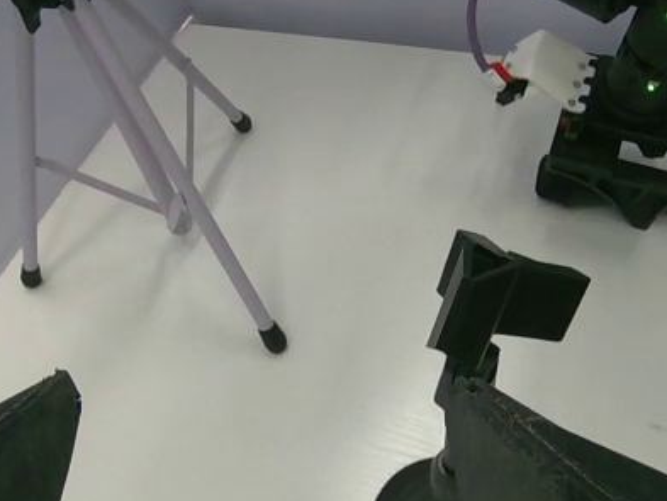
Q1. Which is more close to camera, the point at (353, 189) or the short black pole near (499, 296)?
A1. The short black pole near (499, 296)

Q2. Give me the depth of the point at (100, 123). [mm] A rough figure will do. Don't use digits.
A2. Seven hundred eighty-four millimetres

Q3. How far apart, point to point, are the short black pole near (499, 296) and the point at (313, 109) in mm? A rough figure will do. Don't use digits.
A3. Five hundred seventy-eight millimetres

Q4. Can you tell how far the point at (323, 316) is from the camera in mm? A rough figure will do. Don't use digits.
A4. Five hundred eighty-four millimetres

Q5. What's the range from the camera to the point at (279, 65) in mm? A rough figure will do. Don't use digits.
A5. Eight hundred nine millimetres

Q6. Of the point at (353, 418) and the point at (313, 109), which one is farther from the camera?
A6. The point at (313, 109)

